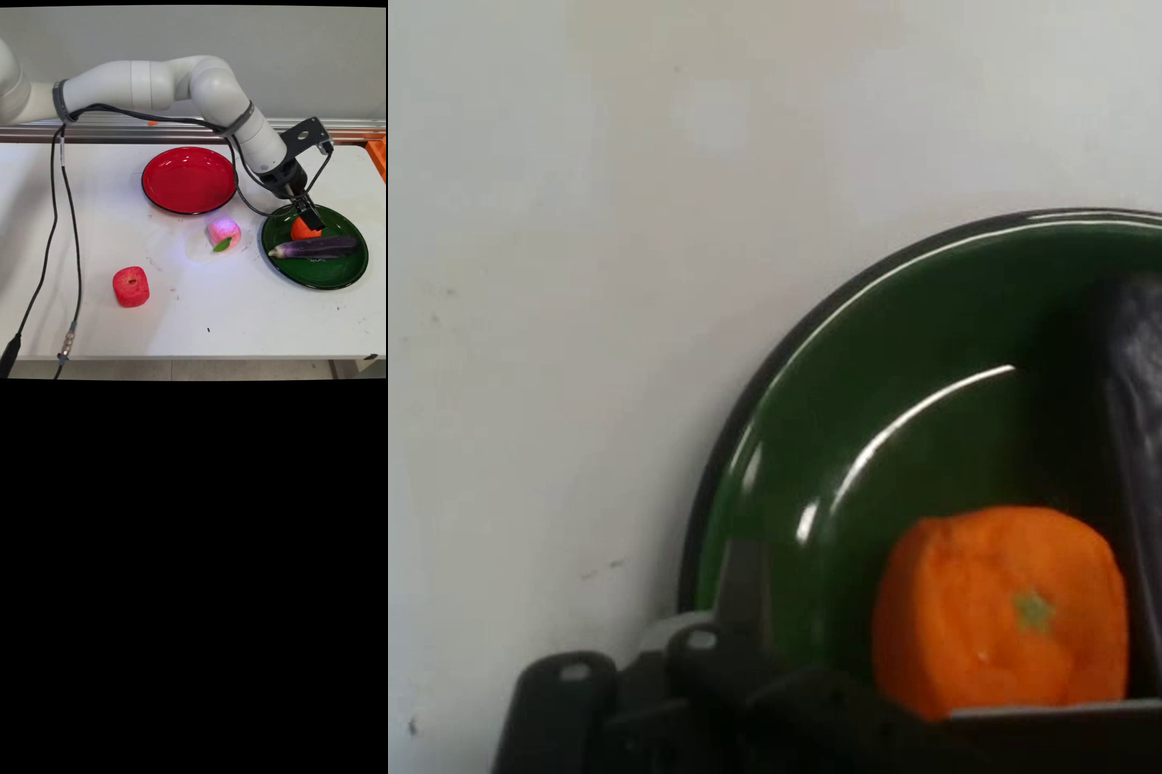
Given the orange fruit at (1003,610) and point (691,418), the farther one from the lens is point (691,418).
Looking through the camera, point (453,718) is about 22.3 cm away.
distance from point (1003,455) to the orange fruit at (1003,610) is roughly 5.9 cm
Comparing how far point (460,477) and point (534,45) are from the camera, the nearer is point (460,477).
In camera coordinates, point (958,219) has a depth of 27.5 cm.
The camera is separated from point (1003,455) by 24.8 cm.
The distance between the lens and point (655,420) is 25.0 cm.
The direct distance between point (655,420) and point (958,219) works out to 10.3 cm.
